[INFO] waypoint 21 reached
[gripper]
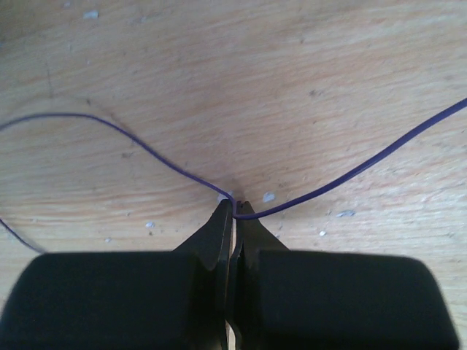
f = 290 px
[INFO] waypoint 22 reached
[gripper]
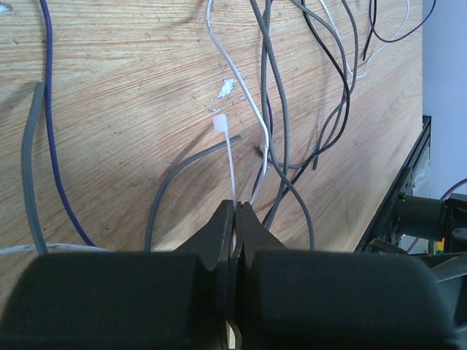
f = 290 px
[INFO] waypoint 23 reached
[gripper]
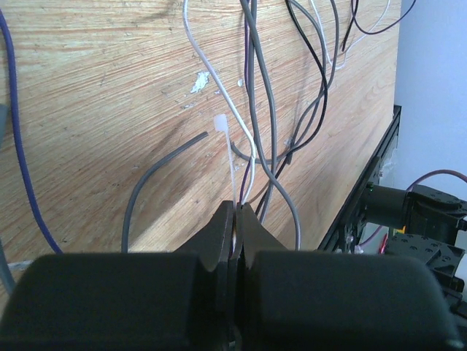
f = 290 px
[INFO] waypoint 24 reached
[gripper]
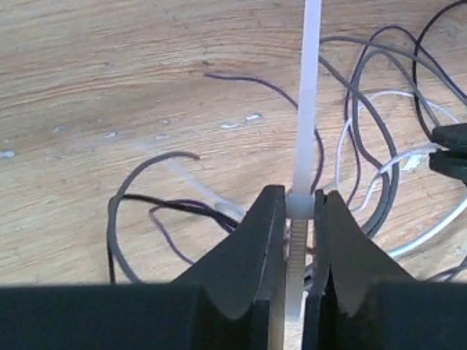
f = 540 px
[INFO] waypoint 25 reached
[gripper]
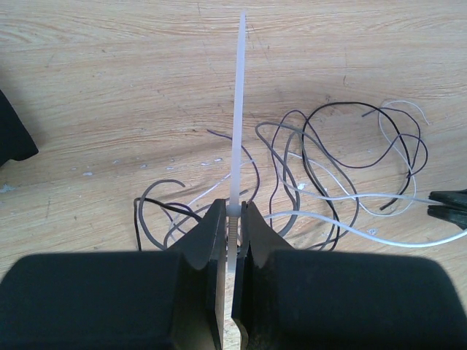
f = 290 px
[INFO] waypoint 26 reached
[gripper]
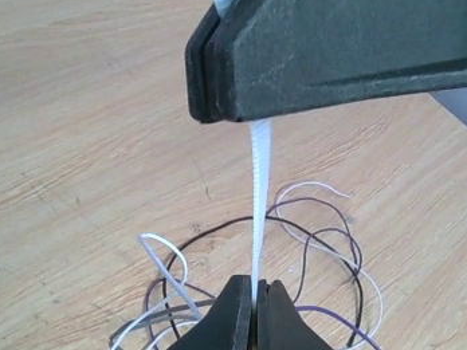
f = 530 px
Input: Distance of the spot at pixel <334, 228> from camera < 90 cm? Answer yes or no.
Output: Yes.
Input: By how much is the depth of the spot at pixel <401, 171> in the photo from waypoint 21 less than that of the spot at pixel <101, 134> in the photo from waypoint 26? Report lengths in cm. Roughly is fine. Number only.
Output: 37
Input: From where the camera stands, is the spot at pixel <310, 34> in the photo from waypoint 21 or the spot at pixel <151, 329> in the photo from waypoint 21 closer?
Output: spot at pixel <151, 329> in the photo from waypoint 21
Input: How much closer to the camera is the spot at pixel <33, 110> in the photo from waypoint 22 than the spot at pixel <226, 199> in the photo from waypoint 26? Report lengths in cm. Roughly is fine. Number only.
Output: 40
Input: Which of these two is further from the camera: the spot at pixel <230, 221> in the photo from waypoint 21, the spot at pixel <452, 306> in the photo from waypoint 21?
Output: spot at pixel <452, 306> in the photo from waypoint 21
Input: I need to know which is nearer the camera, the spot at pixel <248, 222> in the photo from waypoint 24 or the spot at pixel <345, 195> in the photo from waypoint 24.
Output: spot at pixel <248, 222> in the photo from waypoint 24
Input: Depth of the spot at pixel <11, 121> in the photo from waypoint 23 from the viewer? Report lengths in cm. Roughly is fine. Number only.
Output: 9
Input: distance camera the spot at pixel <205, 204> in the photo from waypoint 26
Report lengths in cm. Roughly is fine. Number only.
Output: 48
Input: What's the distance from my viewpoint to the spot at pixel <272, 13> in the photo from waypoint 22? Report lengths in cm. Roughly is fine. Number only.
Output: 19
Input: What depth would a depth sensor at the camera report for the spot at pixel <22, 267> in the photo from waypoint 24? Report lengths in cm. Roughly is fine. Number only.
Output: 29
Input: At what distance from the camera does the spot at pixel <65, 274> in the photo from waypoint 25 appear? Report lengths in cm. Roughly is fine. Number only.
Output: 3
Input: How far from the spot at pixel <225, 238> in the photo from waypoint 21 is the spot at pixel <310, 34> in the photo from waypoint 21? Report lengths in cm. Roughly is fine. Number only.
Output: 9
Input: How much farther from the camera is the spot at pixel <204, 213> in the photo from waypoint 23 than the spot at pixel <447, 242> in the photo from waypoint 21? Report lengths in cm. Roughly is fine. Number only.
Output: 4
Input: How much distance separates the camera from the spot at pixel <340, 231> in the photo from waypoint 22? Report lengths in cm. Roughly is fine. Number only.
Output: 32
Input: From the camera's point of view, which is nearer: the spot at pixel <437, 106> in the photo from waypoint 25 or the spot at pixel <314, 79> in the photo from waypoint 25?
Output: spot at pixel <314, 79> in the photo from waypoint 25
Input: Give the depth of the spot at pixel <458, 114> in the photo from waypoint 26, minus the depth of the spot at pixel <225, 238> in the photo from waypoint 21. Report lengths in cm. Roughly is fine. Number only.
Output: 71
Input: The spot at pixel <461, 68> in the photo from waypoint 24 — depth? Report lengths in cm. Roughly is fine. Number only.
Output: 35
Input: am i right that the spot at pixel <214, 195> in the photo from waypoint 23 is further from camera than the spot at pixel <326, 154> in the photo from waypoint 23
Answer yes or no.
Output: No.
